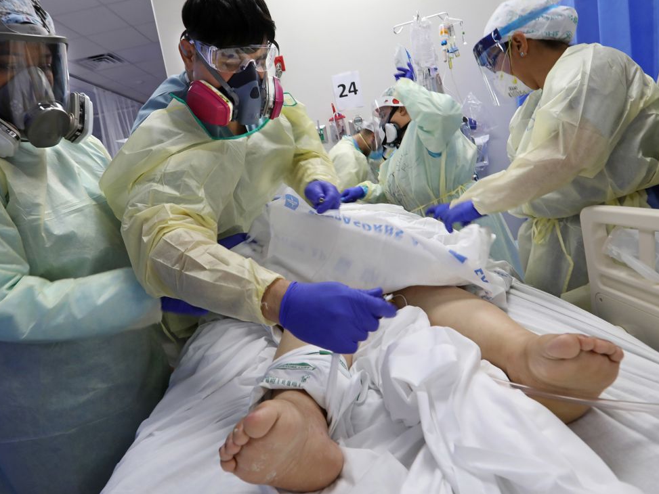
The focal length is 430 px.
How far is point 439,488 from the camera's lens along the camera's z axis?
62 centimetres

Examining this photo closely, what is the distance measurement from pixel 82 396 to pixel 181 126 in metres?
0.68

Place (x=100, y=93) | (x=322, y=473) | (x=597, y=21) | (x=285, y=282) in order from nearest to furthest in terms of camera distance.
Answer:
(x=322, y=473), (x=285, y=282), (x=597, y=21), (x=100, y=93)

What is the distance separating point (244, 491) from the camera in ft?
2.19

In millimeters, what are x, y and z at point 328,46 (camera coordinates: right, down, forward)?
(-5, -1384, 2909)

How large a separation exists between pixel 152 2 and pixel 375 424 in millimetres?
3093

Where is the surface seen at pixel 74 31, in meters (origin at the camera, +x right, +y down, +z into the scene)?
(-2.54, -2.15, 4.14)

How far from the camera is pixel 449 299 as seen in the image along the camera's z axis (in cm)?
111

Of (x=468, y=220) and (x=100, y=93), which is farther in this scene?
(x=100, y=93)

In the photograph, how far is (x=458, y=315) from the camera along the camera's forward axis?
1.05m

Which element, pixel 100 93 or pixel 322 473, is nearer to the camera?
pixel 322 473

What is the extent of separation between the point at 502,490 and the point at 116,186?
98 centimetres

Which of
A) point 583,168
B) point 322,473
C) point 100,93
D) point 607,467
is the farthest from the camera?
point 100,93

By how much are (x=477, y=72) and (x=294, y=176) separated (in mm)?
1998

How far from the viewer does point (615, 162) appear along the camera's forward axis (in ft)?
4.21

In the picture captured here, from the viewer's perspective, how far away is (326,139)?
3.10 meters

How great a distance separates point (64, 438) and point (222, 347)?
1.27ft

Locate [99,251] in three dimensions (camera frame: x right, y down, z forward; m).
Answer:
(-0.55, 0.01, 1.01)

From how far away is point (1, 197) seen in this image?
2.98 feet

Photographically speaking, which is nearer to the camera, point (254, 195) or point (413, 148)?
point (254, 195)

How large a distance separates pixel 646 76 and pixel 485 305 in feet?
2.83

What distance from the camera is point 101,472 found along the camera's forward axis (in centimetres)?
101

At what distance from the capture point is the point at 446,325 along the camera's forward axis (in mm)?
1068
